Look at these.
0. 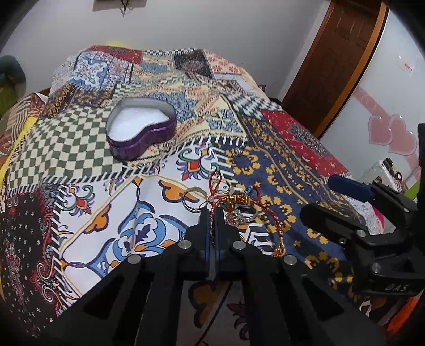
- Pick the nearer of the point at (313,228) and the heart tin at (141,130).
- The point at (313,228)
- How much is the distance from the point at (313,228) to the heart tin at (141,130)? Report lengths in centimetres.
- 19.7cm
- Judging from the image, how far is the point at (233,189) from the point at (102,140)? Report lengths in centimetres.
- 19.4cm
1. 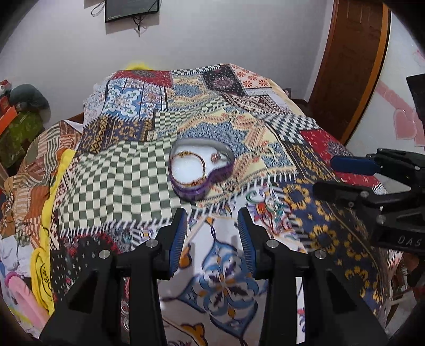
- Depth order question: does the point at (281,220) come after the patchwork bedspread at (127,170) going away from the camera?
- No
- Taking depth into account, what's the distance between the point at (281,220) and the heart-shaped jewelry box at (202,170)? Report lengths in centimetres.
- 12.7cm
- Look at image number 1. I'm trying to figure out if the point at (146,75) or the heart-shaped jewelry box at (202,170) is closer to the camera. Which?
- The heart-shaped jewelry box at (202,170)
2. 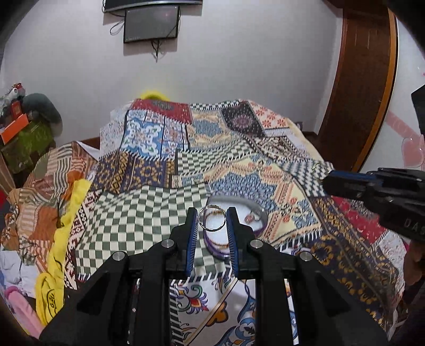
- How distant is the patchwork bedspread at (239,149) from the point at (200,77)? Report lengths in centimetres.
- 104.8cm
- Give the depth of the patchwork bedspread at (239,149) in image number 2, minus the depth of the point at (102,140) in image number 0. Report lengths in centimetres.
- 23.1cm
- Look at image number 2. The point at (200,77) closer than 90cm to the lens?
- No
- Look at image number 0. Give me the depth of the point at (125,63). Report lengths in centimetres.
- 42.1cm
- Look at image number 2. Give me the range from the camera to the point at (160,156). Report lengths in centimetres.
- 43.2cm
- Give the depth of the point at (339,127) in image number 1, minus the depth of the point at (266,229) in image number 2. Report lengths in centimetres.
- 114.6cm
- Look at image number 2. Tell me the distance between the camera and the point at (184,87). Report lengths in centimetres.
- 120.0cm
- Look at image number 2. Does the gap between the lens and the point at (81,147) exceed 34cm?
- Yes
